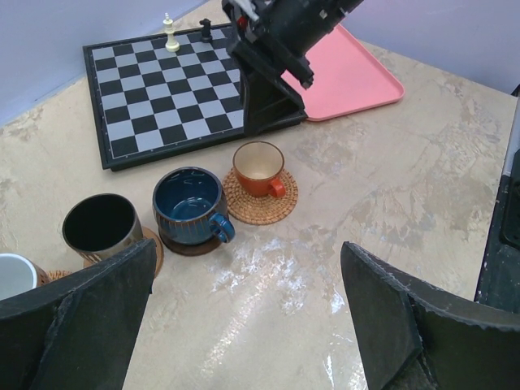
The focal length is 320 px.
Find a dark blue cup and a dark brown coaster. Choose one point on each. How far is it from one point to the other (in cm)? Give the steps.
Dark blue cup: pixel (190, 203), depth ≈ 41.0 cm
Dark brown coaster: pixel (210, 245), depth ≈ 39.0 cm
Difference across the image ≈ 5.9 cm
Depth difference = 41.0 - 39.0 = 2.0 cm
Total distance = √(difference across the image² + depth difference²) = √(5.9² + 2.0²) = 6.2 cm
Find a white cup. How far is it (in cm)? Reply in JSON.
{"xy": [20, 275], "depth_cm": 28.8}
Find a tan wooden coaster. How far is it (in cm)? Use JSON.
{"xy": [264, 210], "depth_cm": 42.3}
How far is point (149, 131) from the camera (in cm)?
47.1
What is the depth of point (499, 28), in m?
0.58
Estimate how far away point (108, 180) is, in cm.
44.2
